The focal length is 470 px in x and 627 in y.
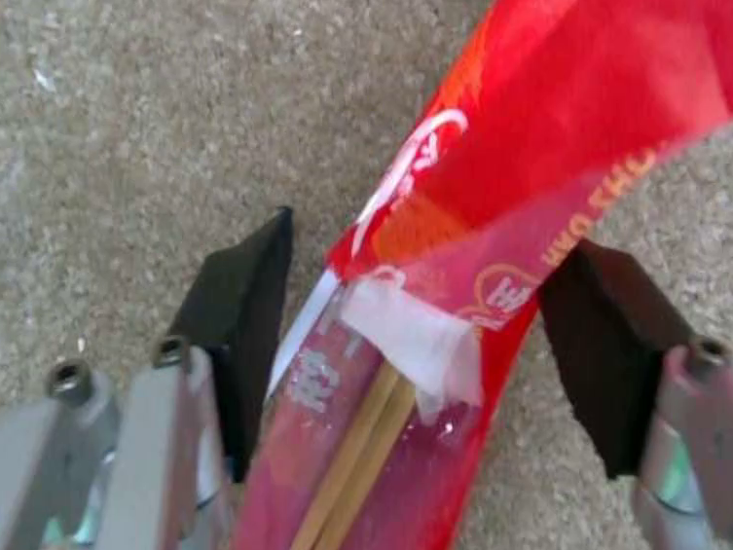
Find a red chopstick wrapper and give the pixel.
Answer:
(526, 142)

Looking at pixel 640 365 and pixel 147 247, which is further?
pixel 147 247

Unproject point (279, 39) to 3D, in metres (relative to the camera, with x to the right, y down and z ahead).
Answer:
(-0.025, -0.051, 0.135)

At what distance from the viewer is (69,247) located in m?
0.14

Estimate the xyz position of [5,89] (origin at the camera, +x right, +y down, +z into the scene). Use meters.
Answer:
(-0.104, -0.040, 0.135)

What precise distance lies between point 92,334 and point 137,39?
6.6 centimetres

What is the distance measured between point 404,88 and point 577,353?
7.2 cm

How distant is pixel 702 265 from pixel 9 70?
0.21 metres

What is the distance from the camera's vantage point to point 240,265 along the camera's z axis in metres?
0.10

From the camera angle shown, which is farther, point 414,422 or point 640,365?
point 414,422

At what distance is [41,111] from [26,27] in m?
0.02

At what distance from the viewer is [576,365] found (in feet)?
0.35

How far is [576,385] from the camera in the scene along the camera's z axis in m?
0.10

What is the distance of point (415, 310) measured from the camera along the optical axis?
0.12m

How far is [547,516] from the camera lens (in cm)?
14.8

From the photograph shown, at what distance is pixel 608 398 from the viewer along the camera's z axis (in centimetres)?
9.3

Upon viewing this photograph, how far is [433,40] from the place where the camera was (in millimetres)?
135
